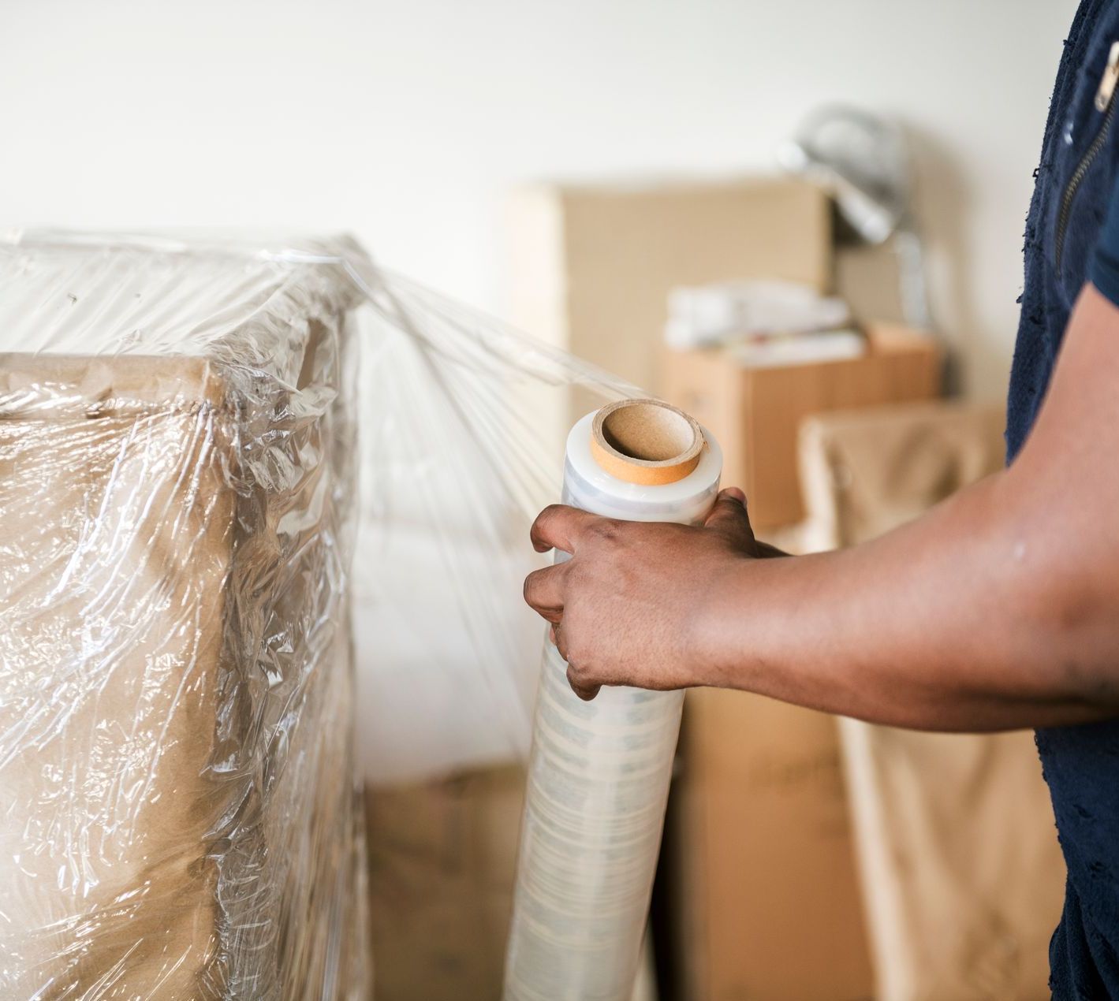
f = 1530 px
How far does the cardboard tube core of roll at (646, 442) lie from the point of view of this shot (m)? Approximately 1.063m.
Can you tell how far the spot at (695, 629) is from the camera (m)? Approximately 0.966m.
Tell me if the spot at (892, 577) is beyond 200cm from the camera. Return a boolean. False
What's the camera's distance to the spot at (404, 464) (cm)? Approximately 147.7cm.
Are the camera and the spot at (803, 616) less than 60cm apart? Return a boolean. False
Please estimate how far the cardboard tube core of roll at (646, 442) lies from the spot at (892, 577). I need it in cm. Approximately 22.8cm.
